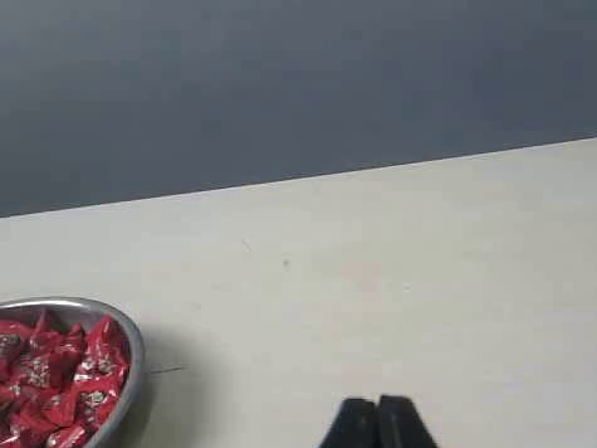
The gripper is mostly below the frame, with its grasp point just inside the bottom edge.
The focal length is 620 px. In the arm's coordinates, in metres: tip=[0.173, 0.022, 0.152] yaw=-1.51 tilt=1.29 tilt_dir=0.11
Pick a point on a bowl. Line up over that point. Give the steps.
Bowl: pixel (121, 407)
Spot straight below the gripper: below the picture
Gap right in the picture ~ -0.162 m
Gap up in the picture ~ 0.157 m
Picture right, in the arm's axes = (cos(yaw), sin(yaw)) = (cos(-1.51), sin(-1.51)) = (0.061, -0.998)
Picture up, in the arm's axes = (-sin(yaw), cos(yaw)) = (0.998, 0.061)
Move = gap right * picture right + gap up * picture up = -0.162 * (0.061, -0.998) + 0.157 * (0.998, 0.061) = (0.147, 0.171) m
New position = tip + move = (0.173, 0.022) + (0.147, 0.171) = (0.320, 0.193) m
Length of the move = sqrt(0.147**2 + 0.171**2) = 0.225 m
Lined up to begin with (within 0.02 m)? 0.225 >= 0.02, so no
